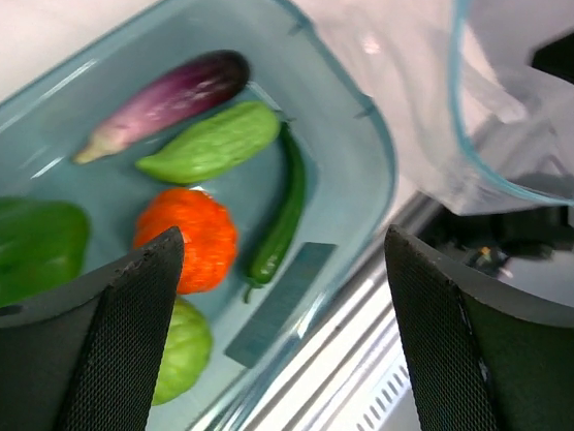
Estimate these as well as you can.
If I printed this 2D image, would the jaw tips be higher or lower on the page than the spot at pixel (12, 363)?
higher
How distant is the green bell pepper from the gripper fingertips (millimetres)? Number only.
168
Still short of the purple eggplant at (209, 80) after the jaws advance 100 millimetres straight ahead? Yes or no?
yes
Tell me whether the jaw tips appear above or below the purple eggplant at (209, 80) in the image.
below
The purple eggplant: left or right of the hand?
left
